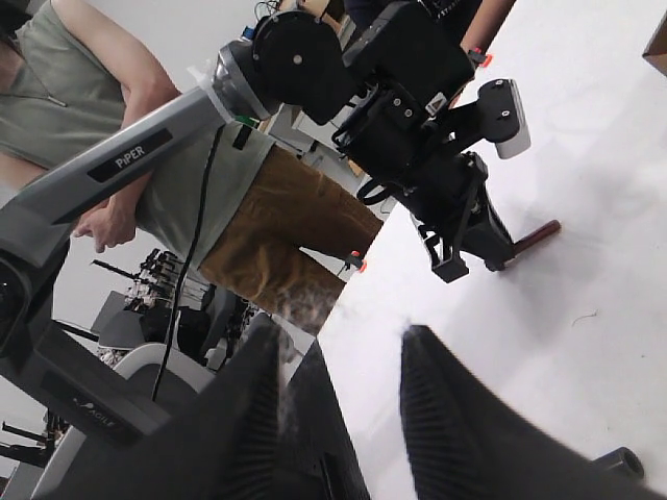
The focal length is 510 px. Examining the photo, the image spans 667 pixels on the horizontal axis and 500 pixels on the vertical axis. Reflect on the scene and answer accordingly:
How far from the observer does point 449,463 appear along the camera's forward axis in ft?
0.280

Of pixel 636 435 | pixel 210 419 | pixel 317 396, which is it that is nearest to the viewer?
pixel 210 419

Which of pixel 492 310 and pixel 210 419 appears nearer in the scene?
pixel 210 419

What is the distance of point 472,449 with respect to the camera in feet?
0.245

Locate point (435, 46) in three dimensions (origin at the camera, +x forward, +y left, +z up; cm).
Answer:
(32.5, -6.2, 11.4)

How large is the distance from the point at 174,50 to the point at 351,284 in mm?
2728

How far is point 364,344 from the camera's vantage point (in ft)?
1.920

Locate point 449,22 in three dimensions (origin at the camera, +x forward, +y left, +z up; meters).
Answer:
(0.961, -0.211, 0.382)

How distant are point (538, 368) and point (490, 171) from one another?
225mm

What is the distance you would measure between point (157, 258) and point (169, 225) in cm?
222.3

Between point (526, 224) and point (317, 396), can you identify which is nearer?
point (526, 224)

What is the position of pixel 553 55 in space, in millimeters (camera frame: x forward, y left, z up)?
(516, -217, 171)

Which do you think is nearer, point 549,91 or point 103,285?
point 549,91

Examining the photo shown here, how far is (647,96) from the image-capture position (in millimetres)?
385

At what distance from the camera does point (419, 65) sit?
328mm

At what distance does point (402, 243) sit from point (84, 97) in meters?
0.614

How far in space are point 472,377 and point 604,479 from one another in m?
0.032

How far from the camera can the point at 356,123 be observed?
1.136ft

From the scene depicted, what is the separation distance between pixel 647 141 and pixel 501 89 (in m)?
0.120

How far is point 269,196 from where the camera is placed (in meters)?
0.941

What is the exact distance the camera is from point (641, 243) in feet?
1.098

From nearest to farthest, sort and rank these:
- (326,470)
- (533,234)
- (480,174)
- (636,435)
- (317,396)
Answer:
(636,435), (480,174), (533,234), (326,470), (317,396)

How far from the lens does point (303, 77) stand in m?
0.332
